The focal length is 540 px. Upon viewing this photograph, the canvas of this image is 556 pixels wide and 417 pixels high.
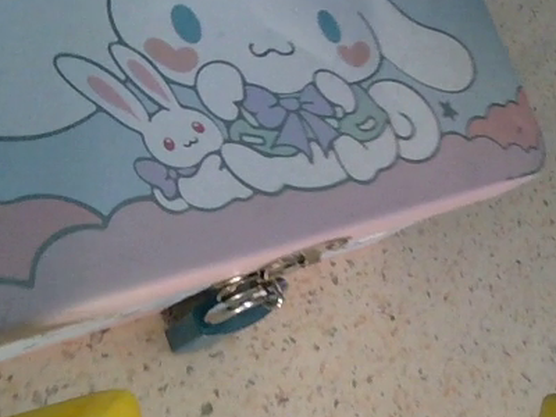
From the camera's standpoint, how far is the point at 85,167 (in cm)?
8.6

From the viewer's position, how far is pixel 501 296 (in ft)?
0.75

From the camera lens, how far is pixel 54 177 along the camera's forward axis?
0.08 m

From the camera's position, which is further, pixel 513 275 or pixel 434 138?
pixel 513 275

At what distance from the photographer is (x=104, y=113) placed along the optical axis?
90mm

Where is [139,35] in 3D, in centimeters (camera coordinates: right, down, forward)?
(-2.4, -3.0, 9.8)

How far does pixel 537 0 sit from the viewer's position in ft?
1.12

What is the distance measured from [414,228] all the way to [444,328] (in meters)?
0.04

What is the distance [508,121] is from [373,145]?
5.3 centimetres

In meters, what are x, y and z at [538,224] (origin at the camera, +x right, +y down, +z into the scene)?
(0.131, 0.008, 0.259)

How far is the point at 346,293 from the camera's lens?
0.19 m

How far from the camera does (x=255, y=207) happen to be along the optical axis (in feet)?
0.32

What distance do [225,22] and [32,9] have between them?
3.4 cm

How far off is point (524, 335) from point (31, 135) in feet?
0.71

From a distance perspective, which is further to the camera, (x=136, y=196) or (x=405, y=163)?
(x=405, y=163)

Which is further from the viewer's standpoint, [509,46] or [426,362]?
[509,46]

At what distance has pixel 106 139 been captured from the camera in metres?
0.09

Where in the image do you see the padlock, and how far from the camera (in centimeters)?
(220, 312), 13.0 centimeters
